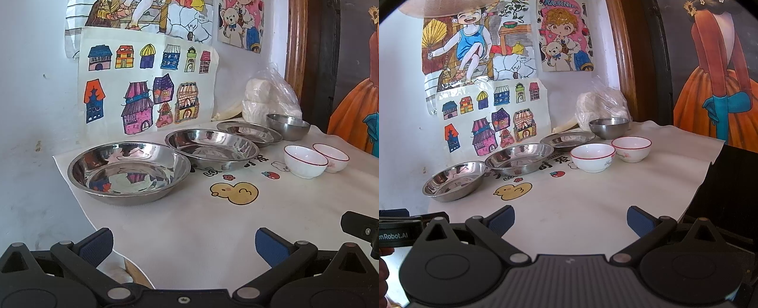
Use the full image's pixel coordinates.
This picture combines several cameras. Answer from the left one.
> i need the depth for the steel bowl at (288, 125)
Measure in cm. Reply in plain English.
The estimated depth of the steel bowl at (288, 125) from the camera is 51.2cm.
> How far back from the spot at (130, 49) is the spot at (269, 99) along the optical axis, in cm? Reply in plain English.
The additional distance from the camera to the spot at (269, 99), beyond the spot at (130, 49), is 22.5cm.
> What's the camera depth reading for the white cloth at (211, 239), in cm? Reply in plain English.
Along the camera's viewing axis, the white cloth at (211, 239) is 21.2cm out.
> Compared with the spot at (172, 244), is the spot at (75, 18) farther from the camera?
yes
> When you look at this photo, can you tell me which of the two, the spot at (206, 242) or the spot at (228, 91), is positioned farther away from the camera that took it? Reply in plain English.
Checking the spot at (206, 242) against the spot at (228, 91), the farther from the camera turns out to be the spot at (228, 91).
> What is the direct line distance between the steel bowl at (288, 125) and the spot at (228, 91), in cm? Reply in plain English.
A straight line from the steel bowl at (288, 125) to the spot at (228, 91) would be 22.6cm long.
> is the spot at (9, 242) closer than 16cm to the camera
no
